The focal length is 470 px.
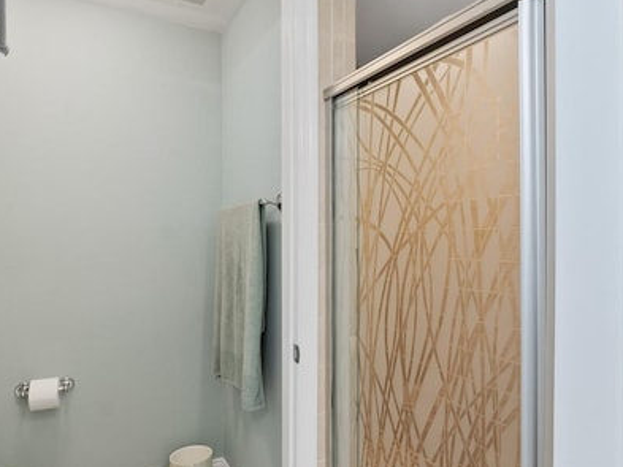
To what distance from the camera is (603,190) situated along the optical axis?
618 millimetres

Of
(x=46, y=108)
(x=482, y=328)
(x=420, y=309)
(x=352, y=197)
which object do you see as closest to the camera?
(x=482, y=328)

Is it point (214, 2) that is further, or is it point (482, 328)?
point (214, 2)

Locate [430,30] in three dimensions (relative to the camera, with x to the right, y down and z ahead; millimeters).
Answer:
(262, -442, 1027)

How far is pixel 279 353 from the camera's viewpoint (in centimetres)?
182

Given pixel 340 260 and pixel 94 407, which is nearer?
pixel 340 260

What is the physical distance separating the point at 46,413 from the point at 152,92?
1542 millimetres

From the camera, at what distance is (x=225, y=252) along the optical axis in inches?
85.1

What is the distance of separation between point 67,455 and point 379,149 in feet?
6.50

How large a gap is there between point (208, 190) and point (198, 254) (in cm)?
32

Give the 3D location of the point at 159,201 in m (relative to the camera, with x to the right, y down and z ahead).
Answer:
(-0.73, -0.15, 2.38)

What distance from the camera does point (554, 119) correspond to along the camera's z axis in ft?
2.46

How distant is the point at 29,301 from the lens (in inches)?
84.3

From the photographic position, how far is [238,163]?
7.34 feet

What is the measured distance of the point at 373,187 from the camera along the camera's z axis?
1275 mm

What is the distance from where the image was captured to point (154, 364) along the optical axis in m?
2.35

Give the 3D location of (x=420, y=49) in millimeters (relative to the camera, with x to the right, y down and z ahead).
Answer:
(251, -417, 1071)

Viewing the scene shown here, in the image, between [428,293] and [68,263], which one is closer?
[428,293]

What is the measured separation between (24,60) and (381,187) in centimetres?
179

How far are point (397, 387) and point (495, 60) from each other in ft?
2.57

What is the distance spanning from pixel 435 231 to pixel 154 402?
1850mm

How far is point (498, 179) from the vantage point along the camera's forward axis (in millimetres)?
868

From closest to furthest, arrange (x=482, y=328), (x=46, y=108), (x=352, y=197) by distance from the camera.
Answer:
(x=482, y=328)
(x=352, y=197)
(x=46, y=108)
